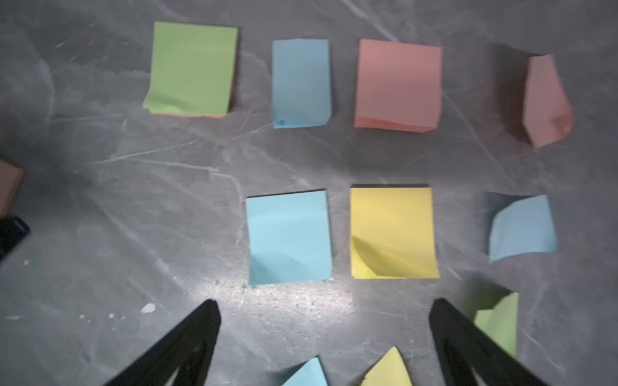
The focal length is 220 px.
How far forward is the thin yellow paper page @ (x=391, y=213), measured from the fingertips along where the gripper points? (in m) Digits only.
0.113
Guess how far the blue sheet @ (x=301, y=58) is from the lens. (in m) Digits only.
0.202
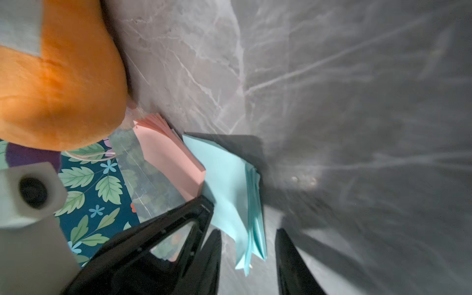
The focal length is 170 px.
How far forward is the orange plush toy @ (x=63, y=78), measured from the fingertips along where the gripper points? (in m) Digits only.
0.061
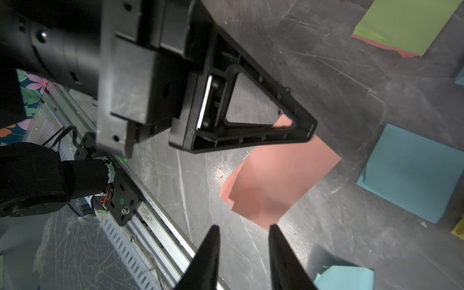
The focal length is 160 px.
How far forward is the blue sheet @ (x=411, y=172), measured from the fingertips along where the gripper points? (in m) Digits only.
0.086
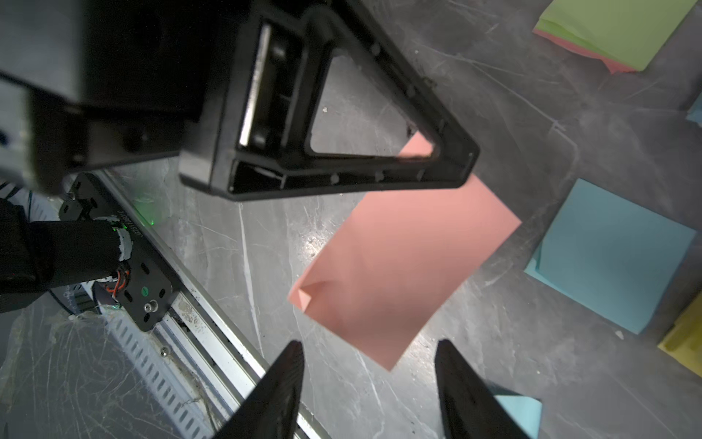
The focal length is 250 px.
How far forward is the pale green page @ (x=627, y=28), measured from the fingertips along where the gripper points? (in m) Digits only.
0.144
